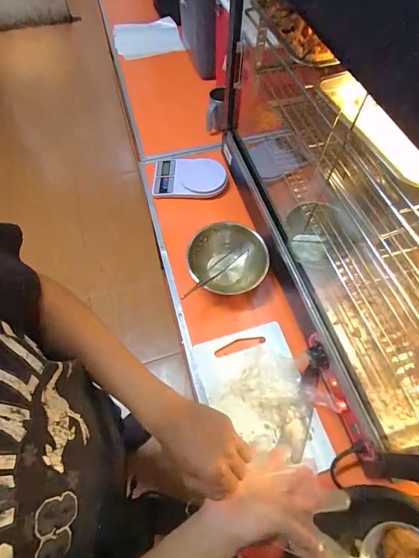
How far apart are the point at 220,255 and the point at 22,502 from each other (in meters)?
0.66

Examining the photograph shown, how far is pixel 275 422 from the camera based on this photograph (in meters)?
0.69

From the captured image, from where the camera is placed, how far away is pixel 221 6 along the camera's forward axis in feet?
3.05

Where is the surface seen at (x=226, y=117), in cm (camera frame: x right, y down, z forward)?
(5.8, -54.3, 105.1)

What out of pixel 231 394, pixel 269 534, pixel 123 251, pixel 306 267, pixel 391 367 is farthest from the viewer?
pixel 123 251

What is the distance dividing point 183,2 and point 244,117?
686 millimetres

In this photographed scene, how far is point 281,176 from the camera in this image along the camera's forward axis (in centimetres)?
96.2

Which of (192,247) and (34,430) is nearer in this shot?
(34,430)

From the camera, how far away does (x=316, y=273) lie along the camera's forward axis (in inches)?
30.64

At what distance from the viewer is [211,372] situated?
2.412ft

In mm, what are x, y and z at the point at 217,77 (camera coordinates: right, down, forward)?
(35, -842, 1291)

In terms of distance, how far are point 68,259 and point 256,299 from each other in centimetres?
137.3

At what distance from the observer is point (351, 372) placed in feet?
2.03

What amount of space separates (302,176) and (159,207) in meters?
0.42

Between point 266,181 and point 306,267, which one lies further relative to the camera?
point 266,181

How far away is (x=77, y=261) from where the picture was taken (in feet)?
5.99

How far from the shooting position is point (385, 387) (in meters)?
0.62

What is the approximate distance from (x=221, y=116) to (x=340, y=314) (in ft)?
2.48

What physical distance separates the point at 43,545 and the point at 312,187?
2.568 feet

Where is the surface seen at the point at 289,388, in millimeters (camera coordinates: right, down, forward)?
(169, 224, 708)

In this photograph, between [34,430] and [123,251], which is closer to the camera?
[34,430]

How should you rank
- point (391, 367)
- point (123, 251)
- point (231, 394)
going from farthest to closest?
point (123, 251), point (231, 394), point (391, 367)

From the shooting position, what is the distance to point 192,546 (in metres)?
0.40
